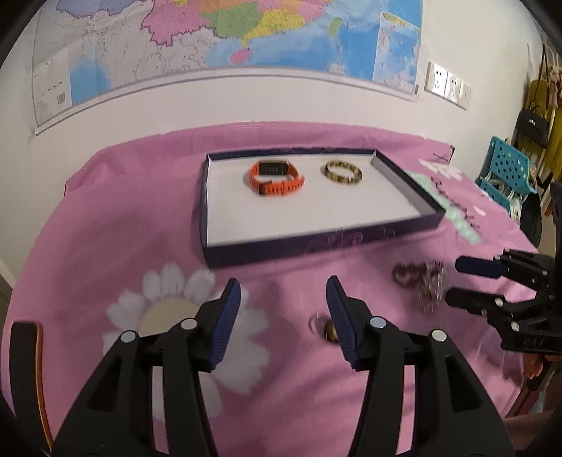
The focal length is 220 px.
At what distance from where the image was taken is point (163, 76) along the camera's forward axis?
0.269 m

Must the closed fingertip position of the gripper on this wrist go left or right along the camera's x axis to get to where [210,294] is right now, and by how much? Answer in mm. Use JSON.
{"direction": "left", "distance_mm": 59}

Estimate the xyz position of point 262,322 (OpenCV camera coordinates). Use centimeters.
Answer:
(-1.5, 7.2, 15.2)

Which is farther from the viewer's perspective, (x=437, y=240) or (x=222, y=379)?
(x=437, y=240)

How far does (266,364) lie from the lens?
4.98 inches

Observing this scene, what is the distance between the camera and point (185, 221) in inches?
8.90

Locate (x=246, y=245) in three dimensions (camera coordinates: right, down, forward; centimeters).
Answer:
(-2.9, 1.5, 17.3)

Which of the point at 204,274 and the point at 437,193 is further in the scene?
the point at 437,193

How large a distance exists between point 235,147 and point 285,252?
0.874 feet

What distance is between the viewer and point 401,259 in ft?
0.676

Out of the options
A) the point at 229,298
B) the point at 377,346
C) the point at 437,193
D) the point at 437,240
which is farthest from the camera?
the point at 437,193

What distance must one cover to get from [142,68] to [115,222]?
0.278m

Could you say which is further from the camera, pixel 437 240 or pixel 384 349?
pixel 437 240

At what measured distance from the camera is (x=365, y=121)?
42.9 cm

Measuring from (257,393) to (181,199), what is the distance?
23.1 centimetres

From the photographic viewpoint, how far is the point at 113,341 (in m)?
0.115

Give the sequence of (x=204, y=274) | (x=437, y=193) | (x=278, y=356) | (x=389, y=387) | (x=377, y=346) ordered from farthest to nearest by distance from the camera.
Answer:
(x=437, y=193) → (x=204, y=274) → (x=278, y=356) → (x=377, y=346) → (x=389, y=387)

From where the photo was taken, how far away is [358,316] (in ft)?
0.275

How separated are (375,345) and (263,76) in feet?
1.359

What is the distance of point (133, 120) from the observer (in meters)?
0.300

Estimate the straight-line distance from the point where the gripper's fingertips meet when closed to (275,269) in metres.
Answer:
0.060

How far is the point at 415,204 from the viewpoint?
0.283 metres

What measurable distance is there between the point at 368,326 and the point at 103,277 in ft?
0.748

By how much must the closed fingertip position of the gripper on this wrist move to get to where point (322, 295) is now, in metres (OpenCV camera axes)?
(0.034, 0.023, 0.042)

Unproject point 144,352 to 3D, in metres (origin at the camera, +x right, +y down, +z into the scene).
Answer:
(-0.053, 0.049, 0.060)

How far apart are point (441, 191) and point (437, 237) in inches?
6.32

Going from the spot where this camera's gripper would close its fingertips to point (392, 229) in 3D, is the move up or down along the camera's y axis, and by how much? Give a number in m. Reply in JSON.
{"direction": "up", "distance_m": 0.032}
